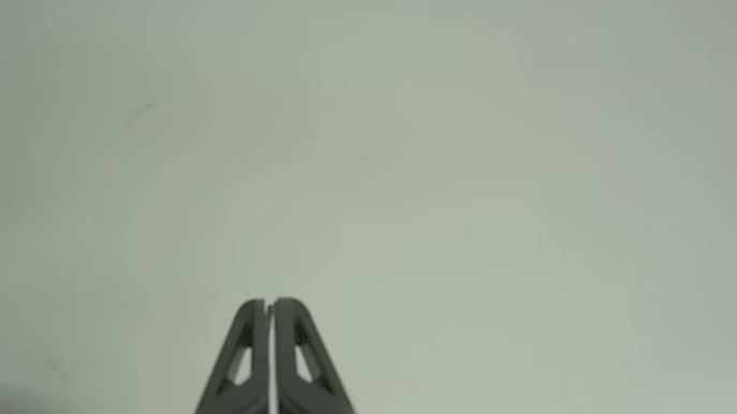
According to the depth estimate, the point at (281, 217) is 613 mm from the camera.
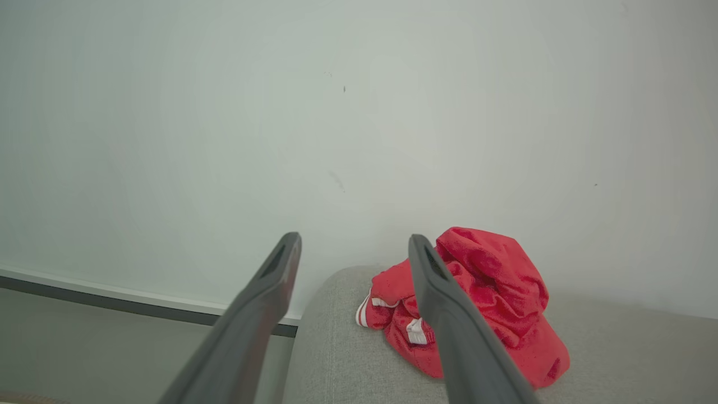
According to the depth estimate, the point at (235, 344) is 63 mm from the camera.
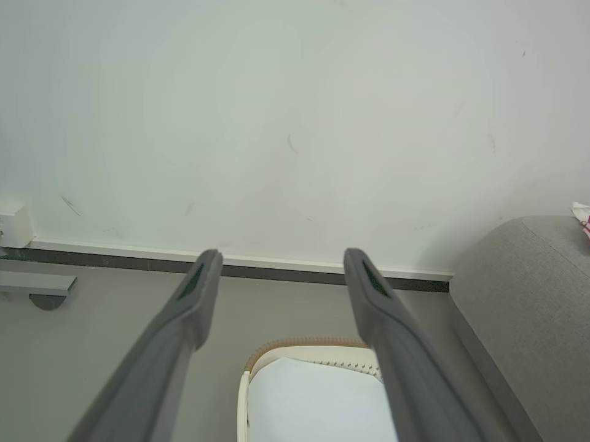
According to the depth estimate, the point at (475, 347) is 635 mm from the camera.
